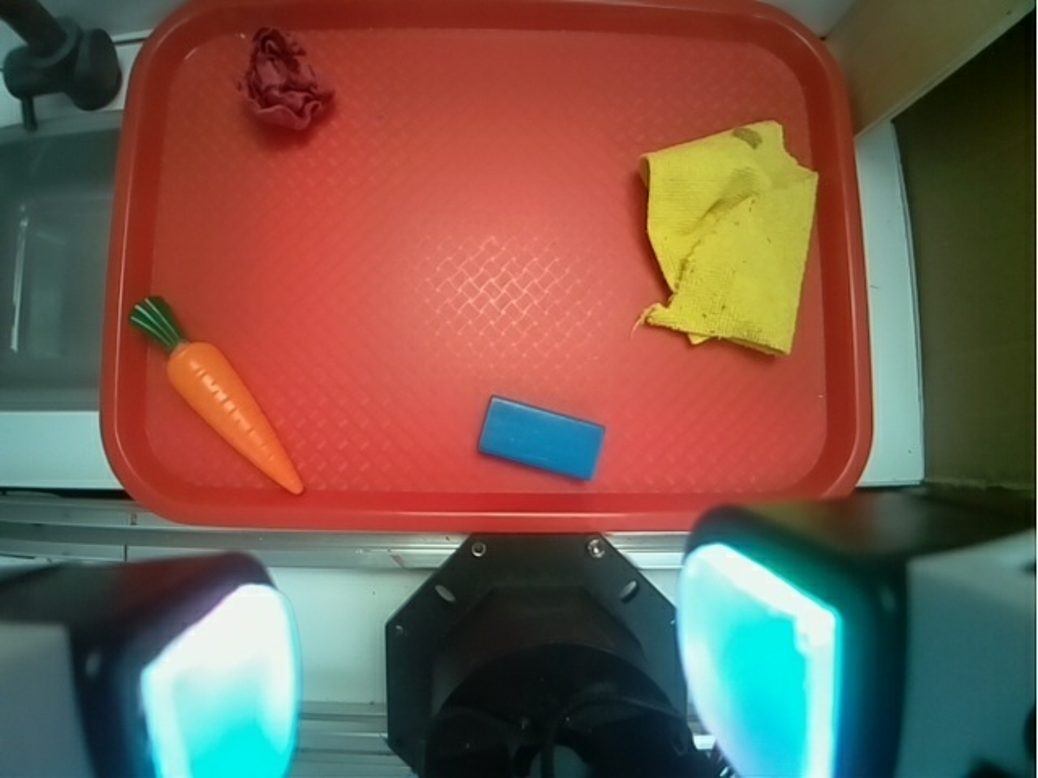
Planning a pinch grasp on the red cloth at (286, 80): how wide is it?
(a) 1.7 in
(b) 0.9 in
(a) 1.7 in
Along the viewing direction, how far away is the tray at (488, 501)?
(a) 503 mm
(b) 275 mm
(b) 275 mm
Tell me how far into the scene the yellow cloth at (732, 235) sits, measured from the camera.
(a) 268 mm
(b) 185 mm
(a) 268 mm
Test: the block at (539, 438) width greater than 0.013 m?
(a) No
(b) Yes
(b) Yes
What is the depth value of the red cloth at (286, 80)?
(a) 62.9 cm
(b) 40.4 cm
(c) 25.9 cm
(c) 25.9 cm
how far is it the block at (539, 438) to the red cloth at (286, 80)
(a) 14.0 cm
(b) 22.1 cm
(b) 22.1 cm
